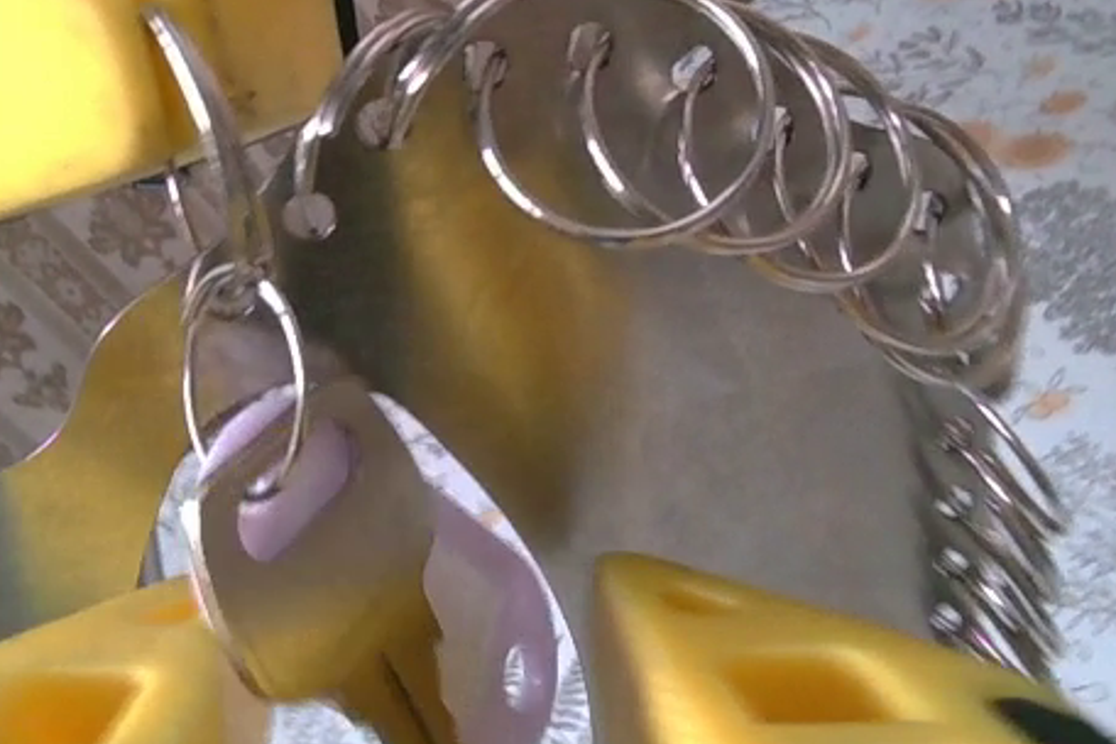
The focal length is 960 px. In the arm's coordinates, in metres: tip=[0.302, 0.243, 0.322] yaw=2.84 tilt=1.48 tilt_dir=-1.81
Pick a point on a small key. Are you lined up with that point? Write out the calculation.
Small key: at (307, 573)
Spot straight below the gripper: (432, 600)
Offset right in the image ≈ 0.000 m
Offset up in the image ≈ -0.009 m (as if seen from straight overhead; perspective puts the point's pixel above the landing spot)
Image right, in the arm's axes = (cos(yaw), sin(yaw)) = (cos(2.84), sin(2.84)) = (-0.955, 0.297)
Image up, in the arm's axes = (-sin(yaw), cos(yaw)) = (-0.297, -0.955)
Move = offset right * image right + offset up * image up = 0.000 * (-0.955, 0.297) + (-0.009) * (-0.297, -0.955) = (0.003, 0.009) m
New position = tip + move = (0.302, 0.243) + (0.003, 0.009) = (0.305, 0.252) m
Length of the move = sqrt(0.003^2 + 0.009^2) = 0.009 m
Lined up (within 0.02 m)? 0.009 < 0.02, so yes
